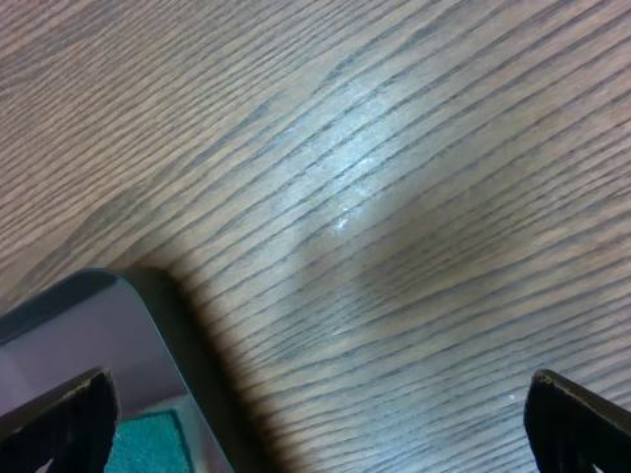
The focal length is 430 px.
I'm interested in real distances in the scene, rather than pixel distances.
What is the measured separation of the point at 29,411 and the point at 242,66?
18.3cm

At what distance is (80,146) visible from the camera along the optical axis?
23.3 cm

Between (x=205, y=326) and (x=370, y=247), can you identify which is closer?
(x=370, y=247)

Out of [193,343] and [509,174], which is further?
[193,343]

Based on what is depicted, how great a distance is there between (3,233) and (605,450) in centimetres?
29.4

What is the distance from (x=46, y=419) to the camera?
0.237ft

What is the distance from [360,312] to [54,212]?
0.180m

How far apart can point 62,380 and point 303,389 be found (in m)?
0.143

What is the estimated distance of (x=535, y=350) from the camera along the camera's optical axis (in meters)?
0.204

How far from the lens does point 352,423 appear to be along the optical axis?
0.736 feet

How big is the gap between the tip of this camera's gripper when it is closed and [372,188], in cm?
13.1

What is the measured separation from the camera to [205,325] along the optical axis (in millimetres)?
233

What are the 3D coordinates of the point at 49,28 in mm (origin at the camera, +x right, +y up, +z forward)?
(-143, 112, 228)

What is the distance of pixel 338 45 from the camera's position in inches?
8.02

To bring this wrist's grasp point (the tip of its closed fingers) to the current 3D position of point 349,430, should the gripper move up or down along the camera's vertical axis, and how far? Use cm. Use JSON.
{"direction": "down", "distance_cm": 6.8}

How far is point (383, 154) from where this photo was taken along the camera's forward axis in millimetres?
206

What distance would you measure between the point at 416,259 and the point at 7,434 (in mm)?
174

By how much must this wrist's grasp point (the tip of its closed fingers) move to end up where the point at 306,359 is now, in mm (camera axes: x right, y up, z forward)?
(-5, -30, 130)

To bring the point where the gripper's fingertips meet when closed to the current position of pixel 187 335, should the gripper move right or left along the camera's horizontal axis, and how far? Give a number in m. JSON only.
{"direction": "left", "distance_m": 0.066}

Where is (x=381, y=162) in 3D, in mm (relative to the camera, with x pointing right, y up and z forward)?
(32, 36, 207)

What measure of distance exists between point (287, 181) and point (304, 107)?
3.8cm

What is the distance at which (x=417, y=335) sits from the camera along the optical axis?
21.3 centimetres

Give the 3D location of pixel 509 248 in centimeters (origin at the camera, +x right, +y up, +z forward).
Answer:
(9.2, -0.6, 20.1)

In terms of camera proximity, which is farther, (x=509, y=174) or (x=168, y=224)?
(x=168, y=224)

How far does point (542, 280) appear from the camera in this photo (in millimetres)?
200
